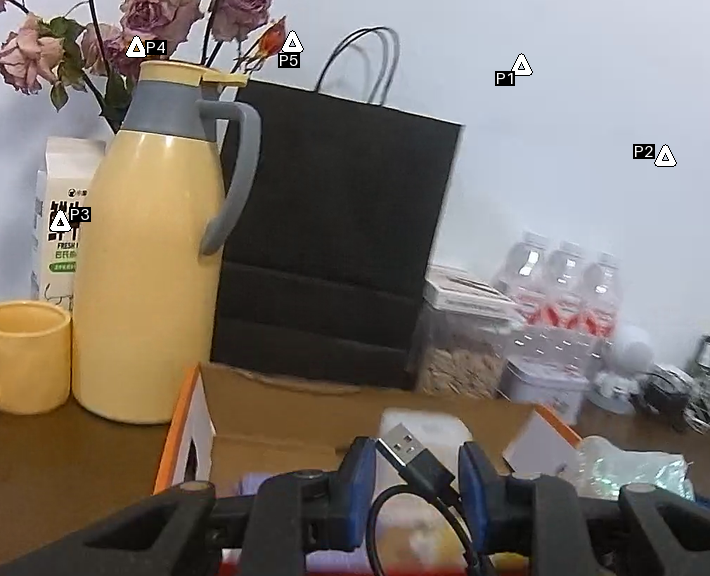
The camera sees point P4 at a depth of 16.1 in.
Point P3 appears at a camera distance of 18.3 in.
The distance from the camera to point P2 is 27.3 in.
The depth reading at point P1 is 25.4 in.
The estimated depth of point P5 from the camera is 24.2 in.
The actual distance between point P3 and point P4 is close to 7.2 in.
